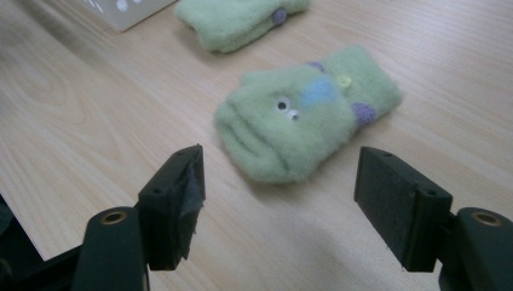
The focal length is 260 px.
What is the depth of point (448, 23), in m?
0.216
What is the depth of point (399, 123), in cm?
17.0
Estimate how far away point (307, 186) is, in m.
0.151
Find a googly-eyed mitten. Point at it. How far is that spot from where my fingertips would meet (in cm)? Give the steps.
Where the fingertips would meet: pixel (276, 160), depth ≈ 11.2 cm
Googly-eyed mitten: pixel (306, 119), depth ≈ 14.6 cm
Forward = object depth − fingertip depth = 14.6 − 11.2 = 3.4 cm
Right of the fingertips ≈ 1.9 cm
Down from the fingertips ≈ -2.1 cm
Distance = √(forward² + right² + down²) = √(3.4² + 1.9² + (-2.1)²) = 4.4 cm
